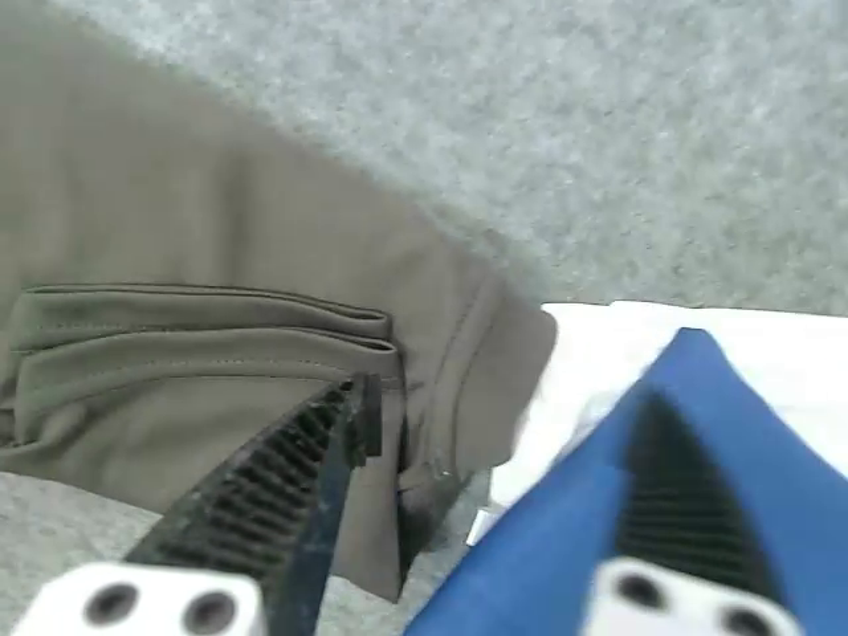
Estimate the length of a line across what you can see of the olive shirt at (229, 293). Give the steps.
Physical span: about 12.8 cm
Edges: (146, 506), (290, 139)
Apparent span = sqrt((290 - 146)^2 + (506 - 139)^2) = 394 px
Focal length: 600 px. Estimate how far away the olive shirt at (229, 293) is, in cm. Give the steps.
Depth = focal length * physical span / apparent span = 600 * 12.8 / 394 = 19.5 cm
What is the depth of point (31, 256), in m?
0.18
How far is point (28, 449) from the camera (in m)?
0.18
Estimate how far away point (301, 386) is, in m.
0.19
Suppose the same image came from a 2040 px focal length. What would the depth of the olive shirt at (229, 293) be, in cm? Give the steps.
Depth = focal length * physical span / apparent span = 2040 * 12.8 / 394 = 66.3 cm
